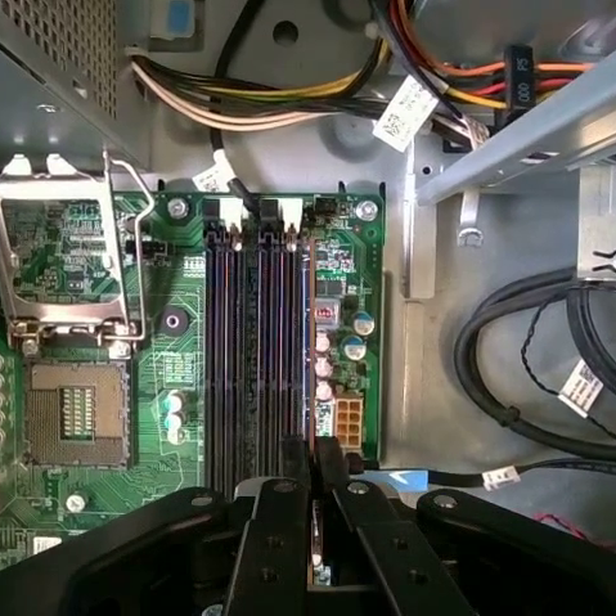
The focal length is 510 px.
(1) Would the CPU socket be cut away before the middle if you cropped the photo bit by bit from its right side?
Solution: No
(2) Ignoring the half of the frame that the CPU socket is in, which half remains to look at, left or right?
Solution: Right
